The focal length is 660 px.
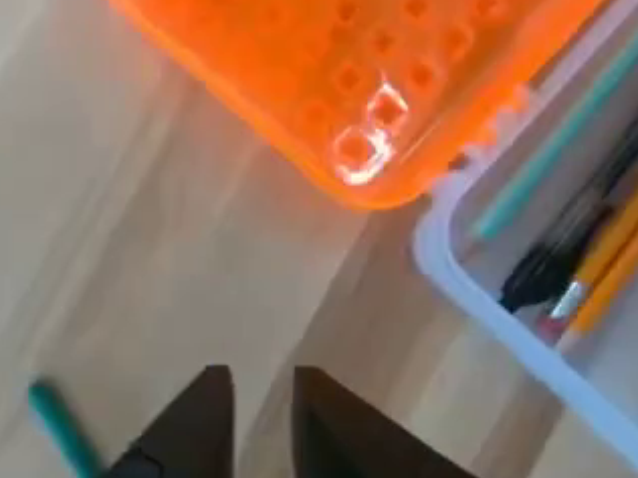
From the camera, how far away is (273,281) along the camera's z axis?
215mm

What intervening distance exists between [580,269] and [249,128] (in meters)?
0.117

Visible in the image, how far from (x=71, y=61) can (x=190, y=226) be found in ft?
0.228

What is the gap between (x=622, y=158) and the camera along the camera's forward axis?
9.11 inches

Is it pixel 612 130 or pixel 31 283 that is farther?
pixel 612 130

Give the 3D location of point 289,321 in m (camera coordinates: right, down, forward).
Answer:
(-0.010, 0.027, 0.214)

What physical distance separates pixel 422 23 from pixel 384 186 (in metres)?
0.056

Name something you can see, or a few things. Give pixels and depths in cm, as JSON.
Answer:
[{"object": "small green pencil", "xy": [65, 432], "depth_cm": 19.7}]

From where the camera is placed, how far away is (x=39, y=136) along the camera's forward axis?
0.209 meters

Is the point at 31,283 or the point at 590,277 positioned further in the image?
the point at 590,277

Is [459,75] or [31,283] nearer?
[31,283]

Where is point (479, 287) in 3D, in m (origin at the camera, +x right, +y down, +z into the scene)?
(0.051, 0.016, 0.224)

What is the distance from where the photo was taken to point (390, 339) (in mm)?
219

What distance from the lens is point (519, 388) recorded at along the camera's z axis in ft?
0.733

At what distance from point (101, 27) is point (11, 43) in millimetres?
31

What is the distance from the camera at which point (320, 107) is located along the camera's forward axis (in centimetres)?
22.0

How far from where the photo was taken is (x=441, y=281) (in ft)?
0.734

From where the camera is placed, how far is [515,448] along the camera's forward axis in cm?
22.0
